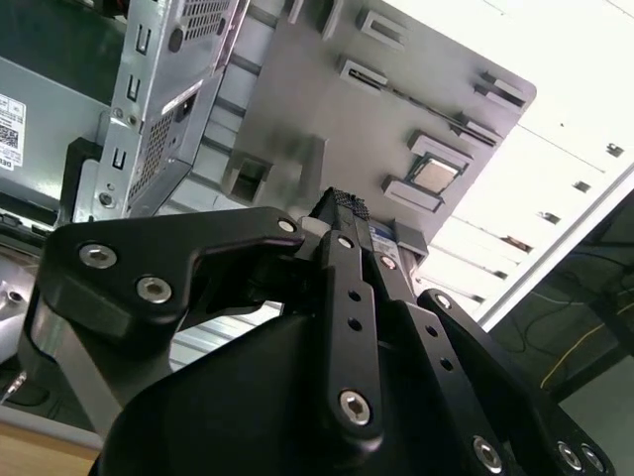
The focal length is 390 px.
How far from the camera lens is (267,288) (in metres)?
0.110

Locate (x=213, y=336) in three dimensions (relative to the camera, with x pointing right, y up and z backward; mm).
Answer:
(-131, -129, -505)

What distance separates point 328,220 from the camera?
147 mm

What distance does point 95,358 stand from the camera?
0.216ft

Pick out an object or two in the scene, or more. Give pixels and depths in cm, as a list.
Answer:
- stand (327,99): 33.6 cm

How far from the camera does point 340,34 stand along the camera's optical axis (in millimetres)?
308

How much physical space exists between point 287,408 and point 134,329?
29 mm

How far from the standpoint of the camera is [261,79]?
0.331 m

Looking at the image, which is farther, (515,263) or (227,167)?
(515,263)

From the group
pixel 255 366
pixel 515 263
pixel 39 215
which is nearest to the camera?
pixel 255 366

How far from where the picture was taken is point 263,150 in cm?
36.3

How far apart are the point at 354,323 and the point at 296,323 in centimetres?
1.3

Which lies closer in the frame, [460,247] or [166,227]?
[166,227]

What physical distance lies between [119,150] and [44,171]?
57 millimetres

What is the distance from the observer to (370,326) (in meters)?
0.086

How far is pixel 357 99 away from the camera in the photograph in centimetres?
33.4

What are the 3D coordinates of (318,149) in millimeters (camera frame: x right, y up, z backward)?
(3, 74, -336)

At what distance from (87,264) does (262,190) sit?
27.8cm
